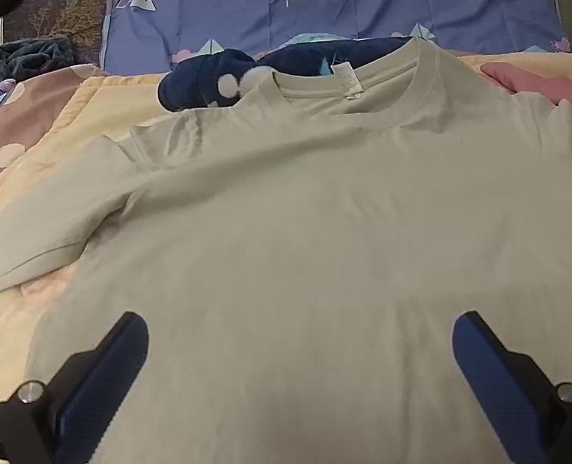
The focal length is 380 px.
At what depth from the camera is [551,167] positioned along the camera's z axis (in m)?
0.289

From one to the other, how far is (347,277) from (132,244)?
153 mm

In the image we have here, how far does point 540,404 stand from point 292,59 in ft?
1.402

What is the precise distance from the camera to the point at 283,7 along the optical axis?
908mm

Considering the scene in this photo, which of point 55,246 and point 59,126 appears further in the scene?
point 59,126

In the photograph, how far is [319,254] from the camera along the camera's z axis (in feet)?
0.790

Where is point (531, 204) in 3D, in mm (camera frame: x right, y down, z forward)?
(200, -20, 258)

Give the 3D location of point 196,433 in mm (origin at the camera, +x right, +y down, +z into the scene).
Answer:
(-43, 98, 159)

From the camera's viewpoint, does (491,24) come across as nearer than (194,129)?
No

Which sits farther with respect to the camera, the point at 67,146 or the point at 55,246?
the point at 67,146

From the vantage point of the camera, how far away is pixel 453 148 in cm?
32.6

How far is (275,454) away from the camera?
0.149 meters

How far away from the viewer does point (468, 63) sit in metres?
0.637

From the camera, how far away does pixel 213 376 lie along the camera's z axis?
181 mm

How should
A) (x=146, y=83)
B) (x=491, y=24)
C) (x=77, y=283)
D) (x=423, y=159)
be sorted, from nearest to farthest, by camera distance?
1. (x=77, y=283)
2. (x=423, y=159)
3. (x=146, y=83)
4. (x=491, y=24)

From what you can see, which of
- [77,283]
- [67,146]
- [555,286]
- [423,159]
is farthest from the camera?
[67,146]

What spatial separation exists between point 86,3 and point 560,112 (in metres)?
1.250

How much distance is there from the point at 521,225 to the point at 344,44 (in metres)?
0.291

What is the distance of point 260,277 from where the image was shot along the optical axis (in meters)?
0.229

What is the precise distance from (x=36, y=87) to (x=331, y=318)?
2.414ft

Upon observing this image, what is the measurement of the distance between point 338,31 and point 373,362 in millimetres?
972

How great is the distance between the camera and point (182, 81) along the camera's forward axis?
0.450 metres

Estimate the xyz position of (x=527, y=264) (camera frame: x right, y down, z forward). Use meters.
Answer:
(0.162, 0.024, 0.214)
